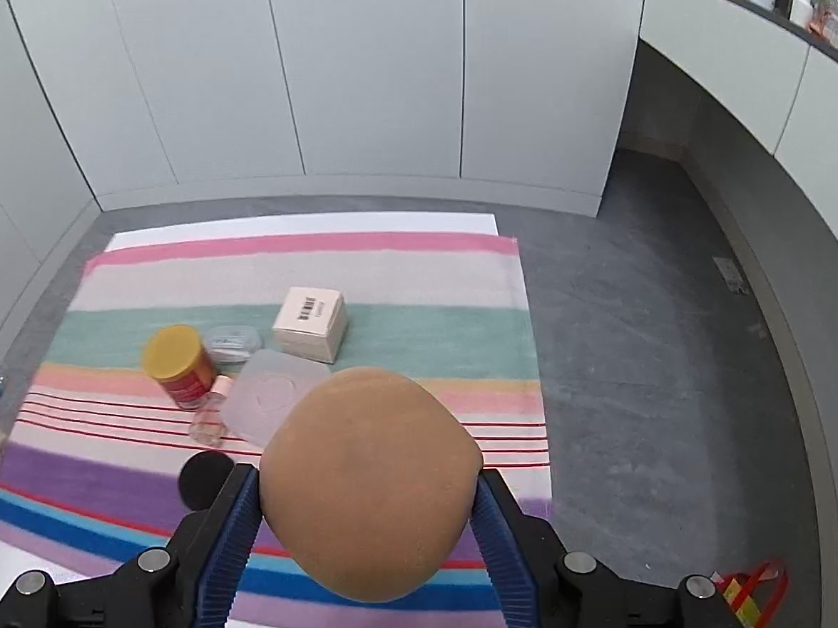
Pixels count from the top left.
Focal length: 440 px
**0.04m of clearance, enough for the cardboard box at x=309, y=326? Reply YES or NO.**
NO.

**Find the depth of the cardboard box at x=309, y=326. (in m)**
Approx. 0.370m.

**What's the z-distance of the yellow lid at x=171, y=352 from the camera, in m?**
Approx. 0.349m.

